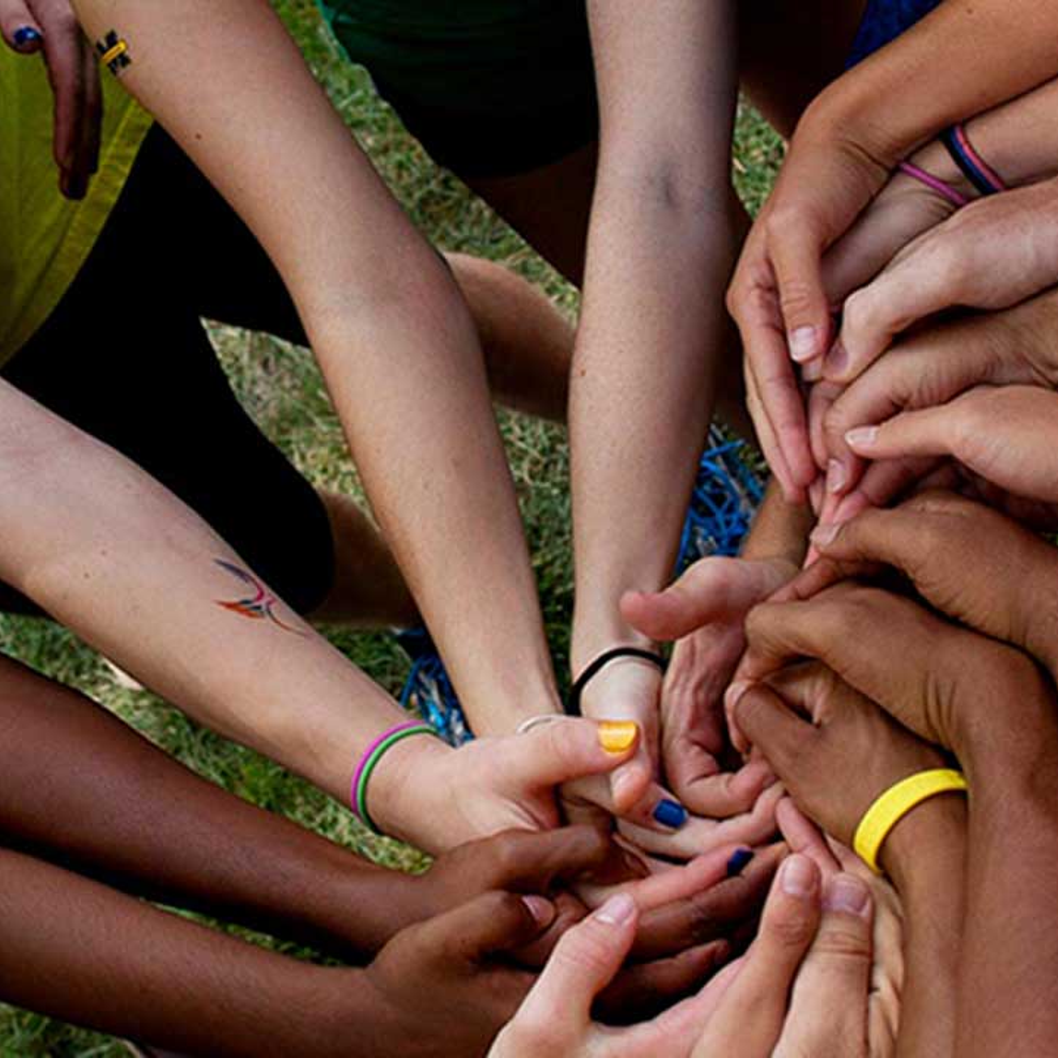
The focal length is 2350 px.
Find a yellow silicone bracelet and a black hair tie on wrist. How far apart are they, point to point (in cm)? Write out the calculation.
Yellow silicone bracelet: at (900, 807), depth ≈ 110.1 cm
Black hair tie on wrist: at (601, 666), depth ≈ 124.3 cm
Difference in the image plane ≈ 16.1 cm
Depth difference = 124.3 - 110.1 = 14.2 cm
Total distance = sqrt(difference in the image plane^2 + depth difference^2) = sqrt(16.1^2 + 14.2^2) = 21.5 cm
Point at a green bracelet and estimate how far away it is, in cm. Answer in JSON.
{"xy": [375, 757], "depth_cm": 120.7}
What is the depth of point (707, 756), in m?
1.234
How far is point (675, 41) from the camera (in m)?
1.253
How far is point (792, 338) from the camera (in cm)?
121.0
